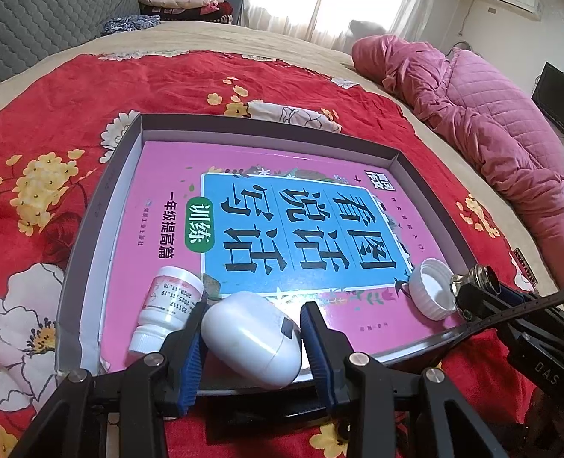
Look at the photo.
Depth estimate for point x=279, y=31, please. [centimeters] 213.8
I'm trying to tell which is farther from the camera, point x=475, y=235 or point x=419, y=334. point x=475, y=235
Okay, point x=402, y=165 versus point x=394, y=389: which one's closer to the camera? point x=394, y=389
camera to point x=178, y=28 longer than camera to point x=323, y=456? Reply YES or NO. YES
